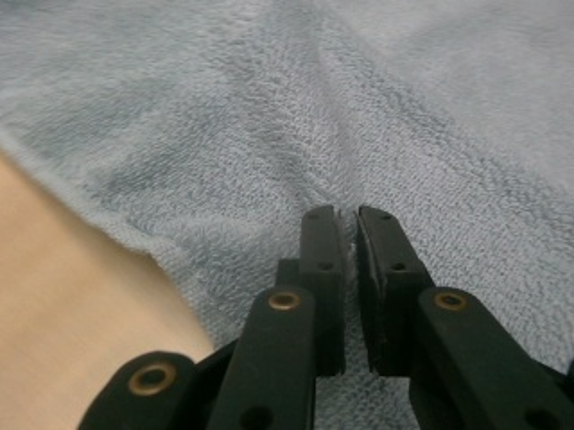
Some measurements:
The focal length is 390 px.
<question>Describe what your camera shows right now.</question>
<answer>Your black two-fingered gripper is over a light grey-blue towel with a looped texture, which lies on a light wood-coloured surface.</answer>
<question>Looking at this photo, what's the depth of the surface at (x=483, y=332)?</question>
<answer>6.2 centimetres</answer>
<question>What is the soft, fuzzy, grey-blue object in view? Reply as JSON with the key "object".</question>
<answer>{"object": "towel"}</answer>
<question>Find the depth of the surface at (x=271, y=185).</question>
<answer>14.0 centimetres</answer>
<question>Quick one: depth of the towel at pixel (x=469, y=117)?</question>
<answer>16.9 centimetres</answer>
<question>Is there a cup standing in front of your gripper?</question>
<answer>No, there is no cup in view.</answer>
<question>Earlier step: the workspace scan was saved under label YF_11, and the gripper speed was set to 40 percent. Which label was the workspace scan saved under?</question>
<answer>Label YF_11</answer>
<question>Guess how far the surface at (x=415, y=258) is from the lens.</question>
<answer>8.2 centimetres</answer>
